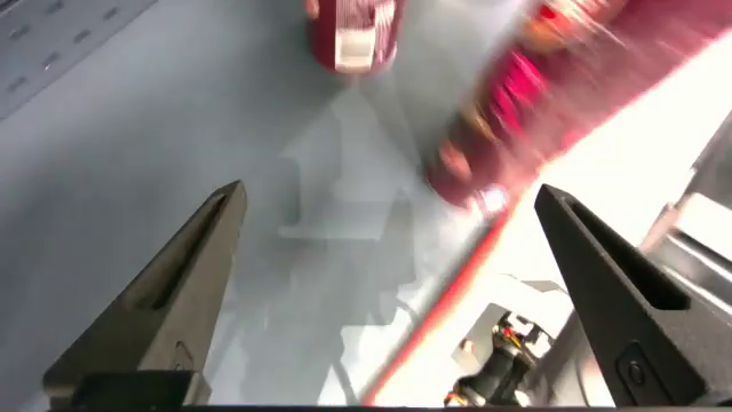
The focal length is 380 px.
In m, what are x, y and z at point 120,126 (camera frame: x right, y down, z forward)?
(-0.174, -0.060, 0.264)

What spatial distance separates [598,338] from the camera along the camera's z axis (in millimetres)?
92

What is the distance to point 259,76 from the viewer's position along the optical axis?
0.28m

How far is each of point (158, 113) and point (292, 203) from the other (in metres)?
0.12

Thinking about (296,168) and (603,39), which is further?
(296,168)

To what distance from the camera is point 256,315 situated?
0.764 feet

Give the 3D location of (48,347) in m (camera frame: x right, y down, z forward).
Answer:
(-0.189, 0.082, 0.222)

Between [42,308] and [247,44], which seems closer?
[42,308]

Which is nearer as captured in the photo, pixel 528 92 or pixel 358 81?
pixel 528 92

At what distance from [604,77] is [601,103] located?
0.042 ft

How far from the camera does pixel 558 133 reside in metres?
0.16

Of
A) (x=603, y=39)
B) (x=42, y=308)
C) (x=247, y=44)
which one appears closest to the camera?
(x=603, y=39)

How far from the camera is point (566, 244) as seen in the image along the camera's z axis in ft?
0.36

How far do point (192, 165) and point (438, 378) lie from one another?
21.6 cm

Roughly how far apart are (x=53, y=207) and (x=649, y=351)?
0.32 m

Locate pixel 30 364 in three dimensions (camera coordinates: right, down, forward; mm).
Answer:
(-197, 90, 219)

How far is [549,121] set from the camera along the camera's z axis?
6.15 inches

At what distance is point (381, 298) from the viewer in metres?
0.24

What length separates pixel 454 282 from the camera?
0.25 meters

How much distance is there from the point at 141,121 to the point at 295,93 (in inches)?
4.40

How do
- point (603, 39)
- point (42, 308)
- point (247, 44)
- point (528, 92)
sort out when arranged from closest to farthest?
1. point (603, 39)
2. point (528, 92)
3. point (42, 308)
4. point (247, 44)

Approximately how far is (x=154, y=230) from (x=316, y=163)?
11.5cm

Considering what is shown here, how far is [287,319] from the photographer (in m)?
0.23
